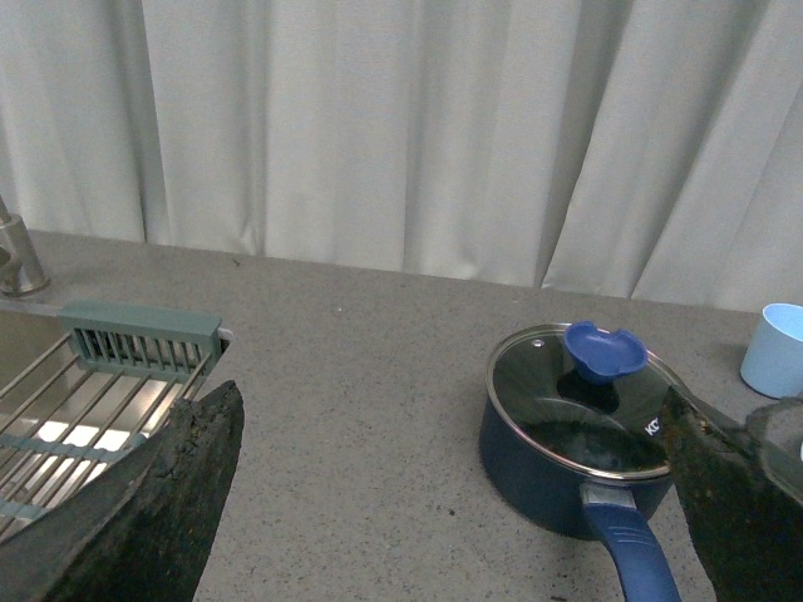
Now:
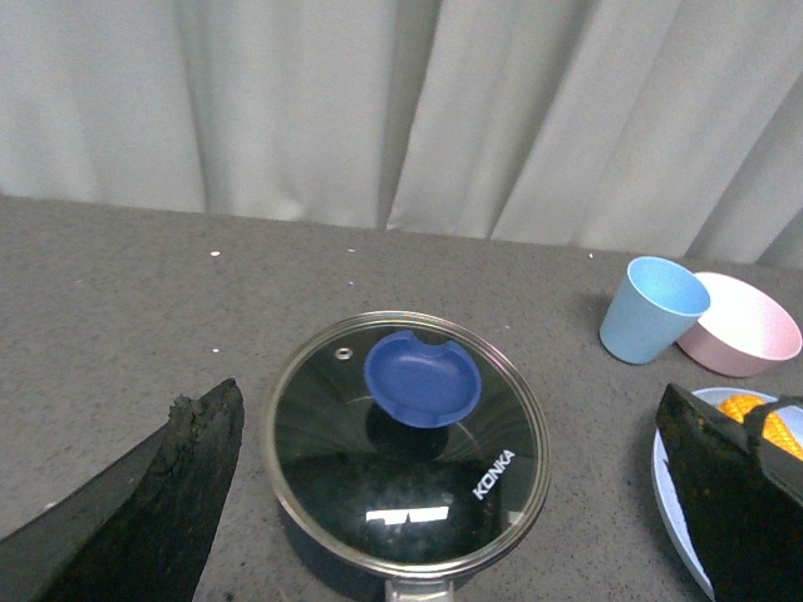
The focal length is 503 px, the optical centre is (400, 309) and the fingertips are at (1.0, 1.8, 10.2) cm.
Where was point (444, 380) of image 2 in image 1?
[620, 351]
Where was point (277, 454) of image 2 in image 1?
[498, 397]
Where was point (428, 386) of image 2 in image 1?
[608, 354]
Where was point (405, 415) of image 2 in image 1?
[595, 368]
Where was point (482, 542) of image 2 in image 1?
[654, 465]
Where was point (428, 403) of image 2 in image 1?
[610, 362]
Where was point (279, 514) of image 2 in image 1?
[482, 464]
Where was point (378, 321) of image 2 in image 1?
[558, 329]
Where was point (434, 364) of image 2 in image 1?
[611, 342]
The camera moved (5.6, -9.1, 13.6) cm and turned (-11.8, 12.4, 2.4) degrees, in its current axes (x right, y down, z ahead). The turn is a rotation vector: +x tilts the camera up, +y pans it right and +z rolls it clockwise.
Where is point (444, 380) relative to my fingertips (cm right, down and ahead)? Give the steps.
Same point in image 1: (620, 351)
Lens distortion: small
With the camera's turn undone = (620, 351) rotated by (11.8, -12.4, -2.4) degrees = (500, 241)
Disparity in y = 241 − 380 = -139 px
Pixels from centre = 241 − 309 = -68 px
Depth = (focal length × move down − pixels from centre × move ahead) ÷ disparity = (503 × (-9.1) − (-68) × 13.6) ÷ (-139) = (-4577.3 − (-924.8)) ÷ (-139) = -3652.5 ÷ (-139) = 26.3 cm
Right of the camera = (x − centre x) × depth ÷ focal length = (444 − 400) × 26.3 ÷ 503 = 2.3 cm
Down from the camera = (y − centre y) × depth ÷ focal length = (380 − 309) × 26.3 ÷ 503 = 3.7 cm
Offset = (right, down, depth) − fingertips = (2.3, 3.7, 26.3) − (1.0, 1.8, 10.2) = (1.3, 1.9, 16.1) cm
Would closing now pinch that exact spot? no
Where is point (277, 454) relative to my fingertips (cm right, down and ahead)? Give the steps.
Same point in image 1: (498, 397)
Lens distortion: small
With the camera's turn undone = (498, 397) rotated by (11.8, -12.4, -2.4) degrees = (388, 290)
Disparity in y = 290 − 454 = -164 px
Pixels from centre = 290 − 309 = -19 px
Depth = (focal length × move down − pixels from centre × move ahead) ÷ disparity = (503 × (-9.1) − (-19) × 13.6) ÷ (-164) = (-4577.3 − (-258.4)) ÷ (-164) = -4318.9 ÷ (-164) = 26.3 cm
Right of the camera = (x − centre x) × depth ÷ focal length = (277 − 400) × 26.3 ÷ 503 = -6.4 cm
Down from the camera = (y − centre y) × depth ÷ focal length = (454 − 309) × 26.3 ÷ 503 = 7.6 cm
Offset = (right, down, depth) − fingertips = (-6.4, 7.6, 26.3) − (1.0, 1.8, 10.2) = (-7.4, 5.8, 16.1) cm
Would closing now pinch that exact spot? no
